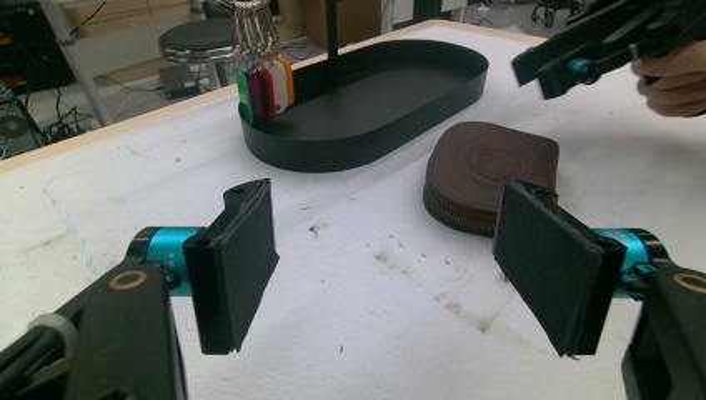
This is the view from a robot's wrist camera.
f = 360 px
which nearer the spot at pixel (258, 45) vs the pouch near (490, 170) ... pouch near (490, 170)
farther from lens, the spot at pixel (40, 179) or the spot at pixel (5, 119) ... spot at pixel (5, 119)
camera-nearest of the spot at pixel (596, 90) and the spot at pixel (227, 224) ... spot at pixel (227, 224)
farthest of the spot at pixel (200, 154) and the spot at pixel (543, 284) ... spot at pixel (200, 154)
the spot at pixel (200, 154) distance from the pouch near (490, 170) (cm) ... 24
